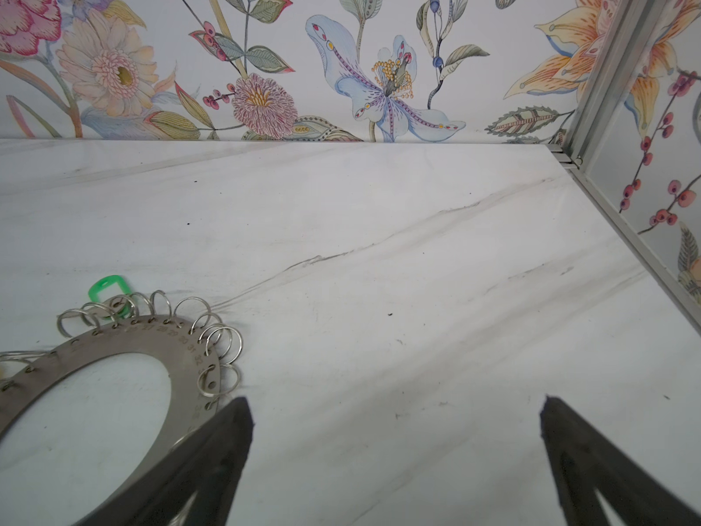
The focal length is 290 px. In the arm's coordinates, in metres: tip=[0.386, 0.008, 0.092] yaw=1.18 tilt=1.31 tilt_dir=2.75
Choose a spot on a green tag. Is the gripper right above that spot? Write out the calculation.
Green tag: pixel (105, 283)
Where the gripper would land: (387, 485)
Gap right in the picture ≈ -0.226 m
Gap up in the picture ≈ 0.122 m
Picture right, in the arm's axes = (cos(yaw), sin(yaw)) = (cos(1.18), sin(1.18)) = (0.381, 0.925)
Picture up, in the arm's axes = (-sin(yaw), cos(yaw)) = (-0.925, 0.381)
Move = gap right × picture right + gap up × picture up = -0.226 × (0.381, 0.925) + 0.122 × (-0.925, 0.381) = (-0.199, -0.163) m
New position = tip + move = (0.386, 0.008) + (-0.199, -0.163) = (0.187, -0.155) m
Length of the move = √((-0.199)² + (-0.163)²) = 0.257 m
Lined up (within 0.02 m)? 0.257 ≥ 0.02, so no
